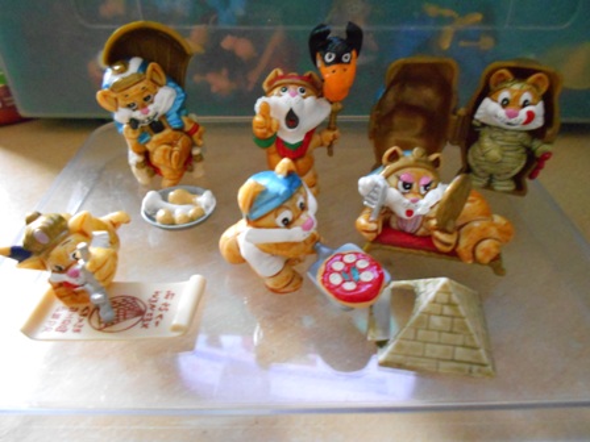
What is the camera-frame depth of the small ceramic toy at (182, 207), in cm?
14.0
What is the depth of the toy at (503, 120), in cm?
14.8
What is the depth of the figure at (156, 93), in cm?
15.0
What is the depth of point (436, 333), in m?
0.092
